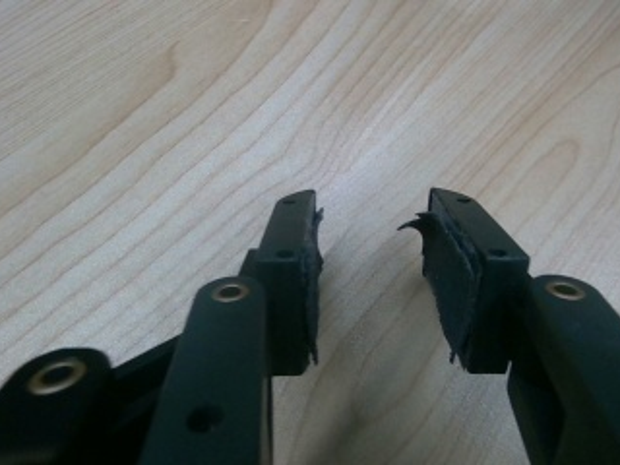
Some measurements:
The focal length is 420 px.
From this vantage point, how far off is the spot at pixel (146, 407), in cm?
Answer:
6.2 cm.
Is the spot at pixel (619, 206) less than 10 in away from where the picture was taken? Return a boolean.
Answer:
true
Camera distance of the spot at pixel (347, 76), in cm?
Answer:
Estimated at 14.3 cm.
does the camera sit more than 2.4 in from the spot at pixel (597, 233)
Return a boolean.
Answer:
true
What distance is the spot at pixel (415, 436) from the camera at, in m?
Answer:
I'd estimate 0.090 m.
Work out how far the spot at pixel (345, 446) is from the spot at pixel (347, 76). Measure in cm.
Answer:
That's roughly 11.3 cm.
